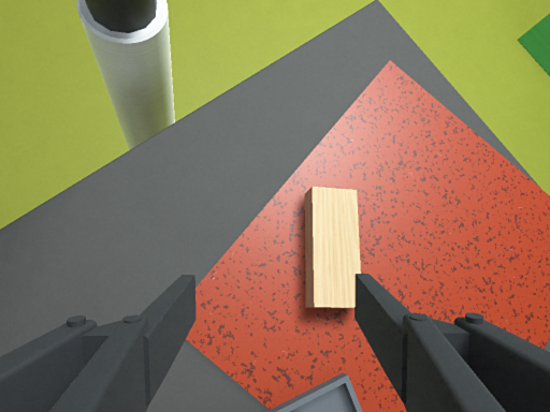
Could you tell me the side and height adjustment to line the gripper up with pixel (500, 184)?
0.278 metres right, 0.037 metres up.
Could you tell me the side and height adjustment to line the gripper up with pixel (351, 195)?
0.079 metres right, 0.027 metres up.
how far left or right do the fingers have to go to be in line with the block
0.056 metres right.
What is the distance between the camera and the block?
Roughly 0.376 metres.
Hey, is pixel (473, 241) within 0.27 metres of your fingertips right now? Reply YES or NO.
NO.
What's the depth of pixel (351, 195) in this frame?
Roughly 0.395 metres.
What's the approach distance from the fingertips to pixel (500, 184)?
Roughly 0.319 metres.
